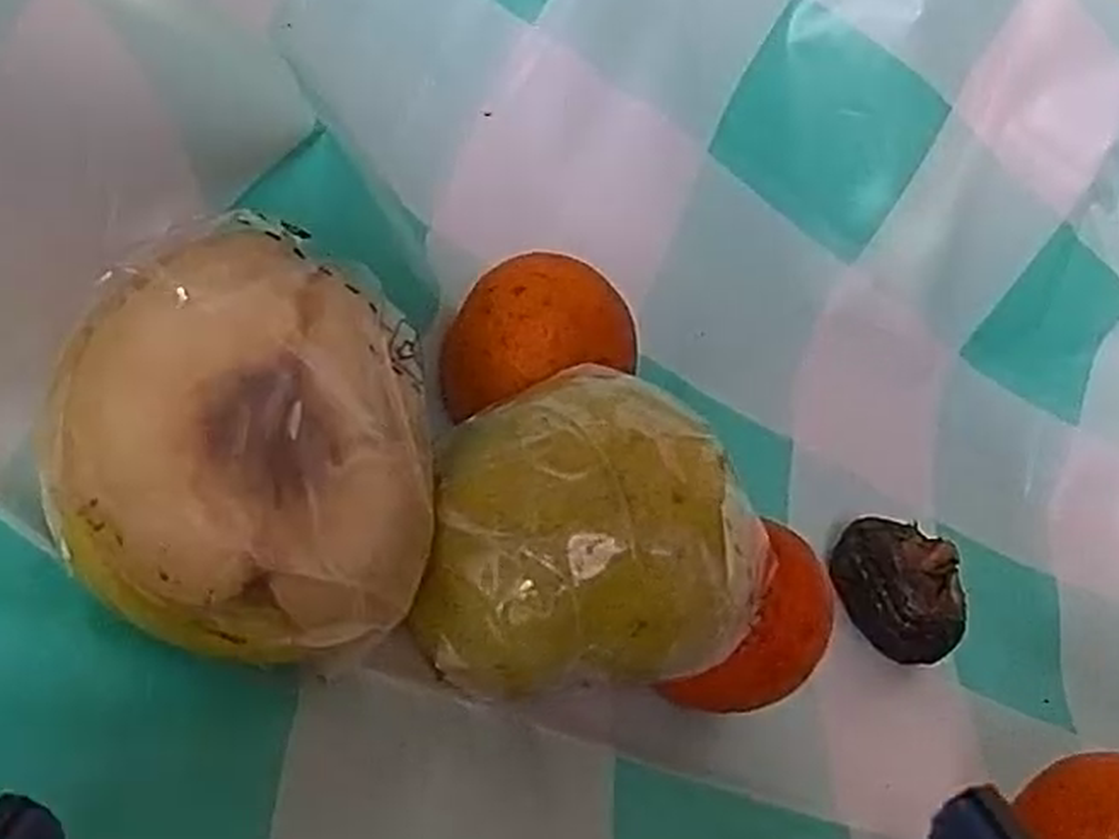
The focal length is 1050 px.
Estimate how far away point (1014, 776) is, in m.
0.237
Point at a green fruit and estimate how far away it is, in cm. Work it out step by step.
Location: (594, 548)
Opposite edges: (438, 512), (758, 572)
Size in the image = √((758 − 438)² + (572 − 512)²) = 326 px
Real size ≈ 5.2 cm
Depth = focal length × real size ÷ size in the image = 1050 × 5.2 ÷ 326 = 16.7 cm
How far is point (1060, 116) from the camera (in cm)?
26.4
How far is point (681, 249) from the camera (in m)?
0.254
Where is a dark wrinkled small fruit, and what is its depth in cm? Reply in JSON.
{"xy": [898, 578], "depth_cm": 23.4}
